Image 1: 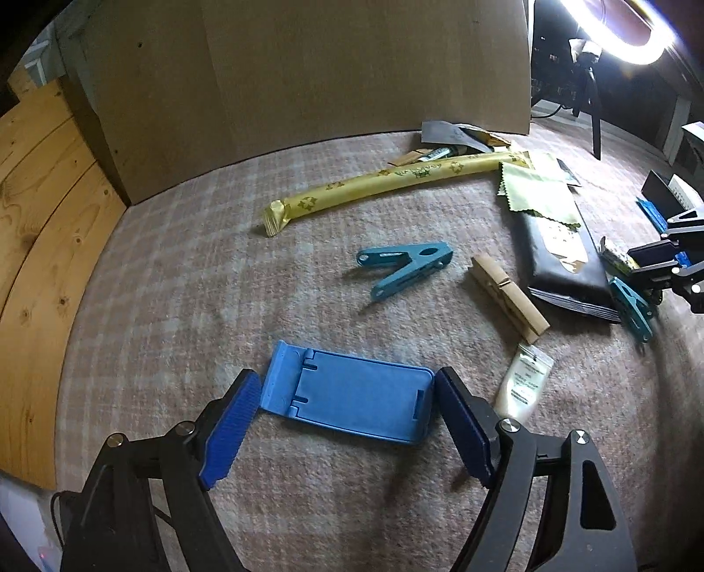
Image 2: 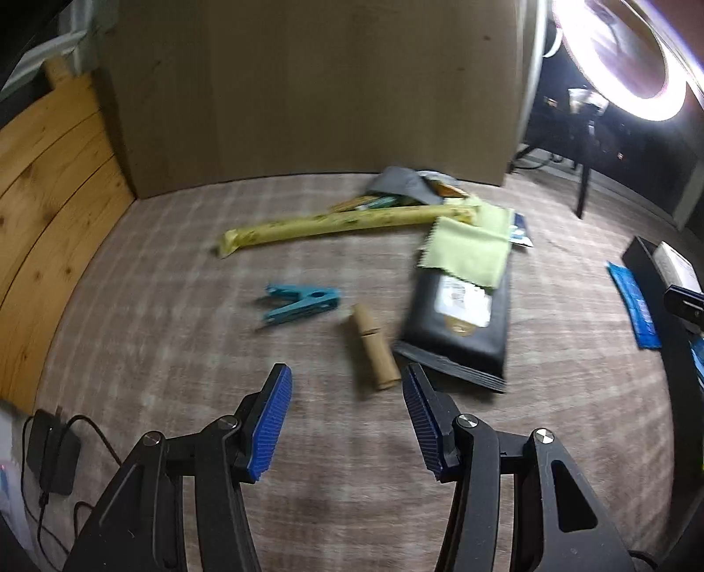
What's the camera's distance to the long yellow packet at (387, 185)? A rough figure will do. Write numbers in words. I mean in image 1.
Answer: nineteen centimetres
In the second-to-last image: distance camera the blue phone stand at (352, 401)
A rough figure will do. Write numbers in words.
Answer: eleven centimetres
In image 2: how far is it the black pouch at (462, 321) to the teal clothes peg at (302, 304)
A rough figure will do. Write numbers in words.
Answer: eleven centimetres
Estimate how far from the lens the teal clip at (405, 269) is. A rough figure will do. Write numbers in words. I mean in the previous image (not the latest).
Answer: fourteen centimetres
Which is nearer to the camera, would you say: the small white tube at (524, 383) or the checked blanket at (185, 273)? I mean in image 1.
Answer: the small white tube
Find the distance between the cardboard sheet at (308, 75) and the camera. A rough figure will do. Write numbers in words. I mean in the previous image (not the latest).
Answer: twenty-one centimetres
